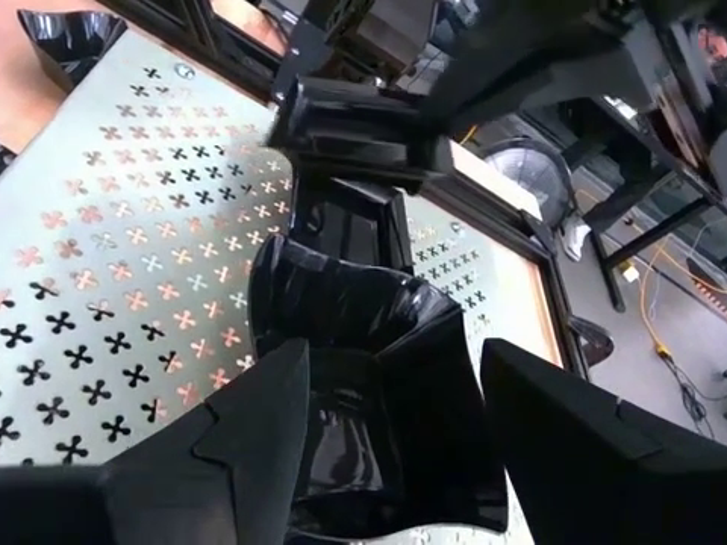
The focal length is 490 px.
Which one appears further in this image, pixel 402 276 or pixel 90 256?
pixel 402 276

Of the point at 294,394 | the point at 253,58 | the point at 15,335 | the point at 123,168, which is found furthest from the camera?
the point at 253,58

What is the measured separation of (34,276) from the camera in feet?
0.449

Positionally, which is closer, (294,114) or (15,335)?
(15,335)

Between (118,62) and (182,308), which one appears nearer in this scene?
(182,308)

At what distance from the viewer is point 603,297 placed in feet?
9.977

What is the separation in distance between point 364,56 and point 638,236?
133.51 inches

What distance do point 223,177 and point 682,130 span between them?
18.6 centimetres

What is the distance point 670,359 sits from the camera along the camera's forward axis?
10.105 ft

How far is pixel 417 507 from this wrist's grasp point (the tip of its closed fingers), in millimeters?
64

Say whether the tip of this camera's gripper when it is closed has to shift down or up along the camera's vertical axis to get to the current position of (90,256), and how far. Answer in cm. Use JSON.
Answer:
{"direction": "up", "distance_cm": 2.4}

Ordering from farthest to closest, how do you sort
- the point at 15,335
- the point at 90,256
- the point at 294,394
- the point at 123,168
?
the point at 123,168 > the point at 90,256 > the point at 15,335 > the point at 294,394

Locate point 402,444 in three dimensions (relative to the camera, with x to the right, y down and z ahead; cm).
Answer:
(1.3, 5.9, 16.7)

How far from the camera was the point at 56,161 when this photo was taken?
0.526ft

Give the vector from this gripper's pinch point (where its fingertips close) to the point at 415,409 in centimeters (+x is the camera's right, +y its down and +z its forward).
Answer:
(0.9, 3.0, 6.5)

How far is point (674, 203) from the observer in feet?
11.130

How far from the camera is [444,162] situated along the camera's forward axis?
210mm

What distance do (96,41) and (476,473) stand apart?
0.423 metres

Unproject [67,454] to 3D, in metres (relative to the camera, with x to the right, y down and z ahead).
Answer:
(-0.074, 0.046, 0.121)

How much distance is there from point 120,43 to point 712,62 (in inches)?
9.29

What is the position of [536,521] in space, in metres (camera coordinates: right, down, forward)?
(0.029, 0.042, 0.082)

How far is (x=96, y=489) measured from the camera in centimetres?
3.4

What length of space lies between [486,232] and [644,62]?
49.5 centimetres

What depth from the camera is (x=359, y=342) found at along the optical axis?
184 mm

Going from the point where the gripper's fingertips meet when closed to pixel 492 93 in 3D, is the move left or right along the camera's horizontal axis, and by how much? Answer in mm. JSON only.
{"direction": "right", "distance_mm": 40}

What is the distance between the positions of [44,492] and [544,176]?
222.5cm

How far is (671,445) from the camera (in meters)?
0.061
